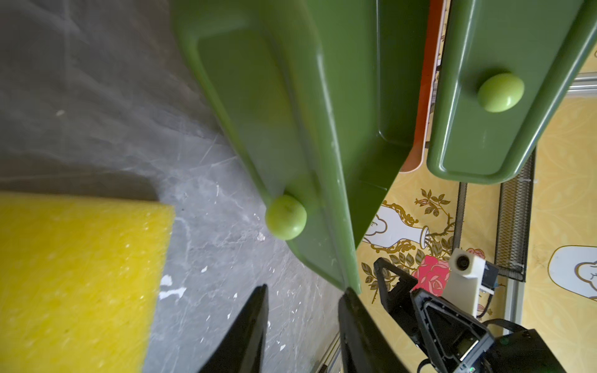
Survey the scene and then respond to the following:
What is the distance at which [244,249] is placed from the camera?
212 mm

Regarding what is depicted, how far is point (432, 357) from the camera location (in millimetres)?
204

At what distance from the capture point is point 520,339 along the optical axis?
250 mm

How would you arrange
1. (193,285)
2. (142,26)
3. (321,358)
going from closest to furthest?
1. (142,26)
2. (193,285)
3. (321,358)

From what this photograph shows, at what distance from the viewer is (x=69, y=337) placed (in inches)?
3.57

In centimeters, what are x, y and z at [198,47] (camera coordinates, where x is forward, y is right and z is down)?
(7.9, -3.9, -4.7)

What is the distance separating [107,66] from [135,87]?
0.014m

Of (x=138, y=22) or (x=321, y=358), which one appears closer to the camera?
(x=138, y=22)

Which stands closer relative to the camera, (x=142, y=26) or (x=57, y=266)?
(x=57, y=266)

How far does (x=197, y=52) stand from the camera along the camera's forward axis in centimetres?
8.1

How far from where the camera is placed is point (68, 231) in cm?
8.7

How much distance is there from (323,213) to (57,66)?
0.134 meters

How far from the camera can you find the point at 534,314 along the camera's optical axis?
51.6 centimetres

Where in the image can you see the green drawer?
(290, 96)

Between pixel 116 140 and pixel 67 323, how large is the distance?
8.1 cm

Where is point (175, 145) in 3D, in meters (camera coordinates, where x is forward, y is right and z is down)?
(0.140, -0.084, -0.022)

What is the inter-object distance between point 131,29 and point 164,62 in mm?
19

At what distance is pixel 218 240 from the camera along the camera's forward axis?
0.182m

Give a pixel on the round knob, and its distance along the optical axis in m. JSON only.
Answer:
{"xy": [285, 218], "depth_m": 0.111}
